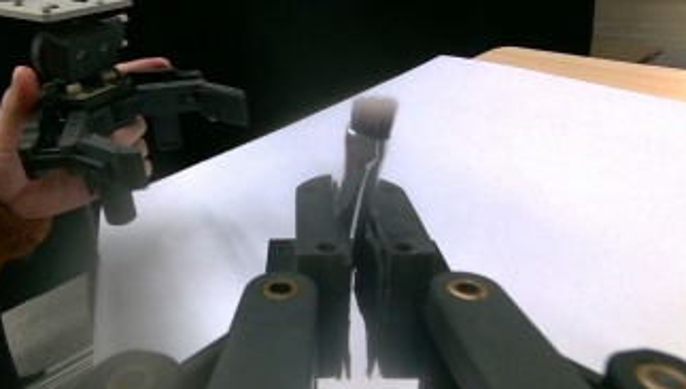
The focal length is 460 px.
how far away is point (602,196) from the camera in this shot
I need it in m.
0.326 m
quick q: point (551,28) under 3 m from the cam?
Yes
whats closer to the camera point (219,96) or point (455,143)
Point (219,96)
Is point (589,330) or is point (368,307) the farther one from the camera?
Point (589,330)
